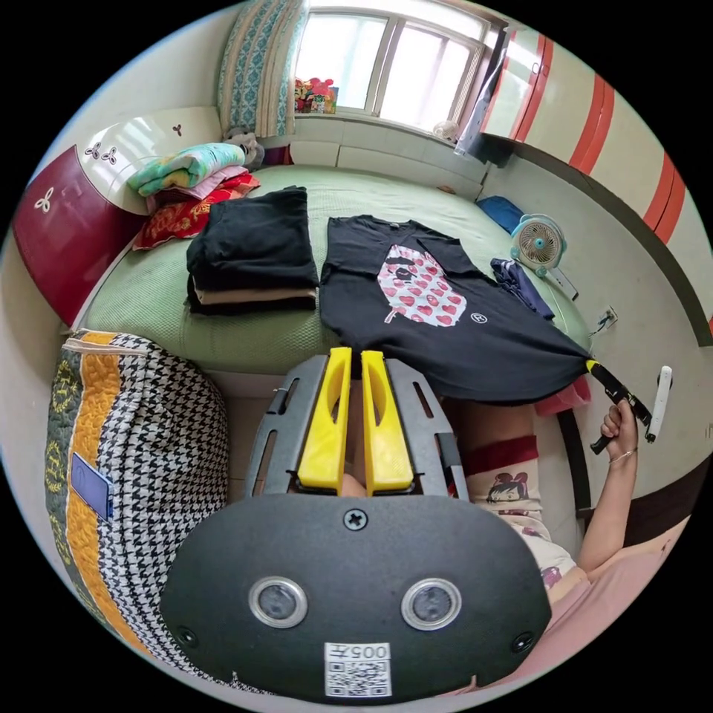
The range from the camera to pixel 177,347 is 71.1 cm.
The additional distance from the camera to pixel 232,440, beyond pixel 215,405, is 20.2 cm.
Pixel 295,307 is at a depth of 79.3 cm.
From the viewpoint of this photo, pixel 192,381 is 86.3 cm away.
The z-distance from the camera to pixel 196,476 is 77.7 cm.
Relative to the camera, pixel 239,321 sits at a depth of 74.3 cm.
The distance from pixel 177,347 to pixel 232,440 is 81.6 cm.
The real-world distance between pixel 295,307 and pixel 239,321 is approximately 23.8 cm.
